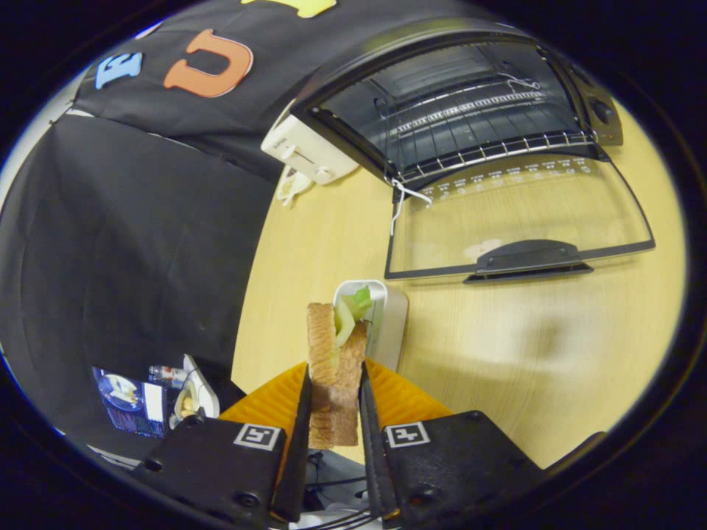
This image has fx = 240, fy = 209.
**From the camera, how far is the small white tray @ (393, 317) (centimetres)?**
20.6 centimetres

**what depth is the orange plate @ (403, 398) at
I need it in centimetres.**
9.1 centimetres

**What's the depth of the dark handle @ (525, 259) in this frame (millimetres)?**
155 millimetres

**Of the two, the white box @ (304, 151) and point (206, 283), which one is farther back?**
Point (206, 283)

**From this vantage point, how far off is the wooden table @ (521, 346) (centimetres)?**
14.8 centimetres

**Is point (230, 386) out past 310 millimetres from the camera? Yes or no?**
Yes

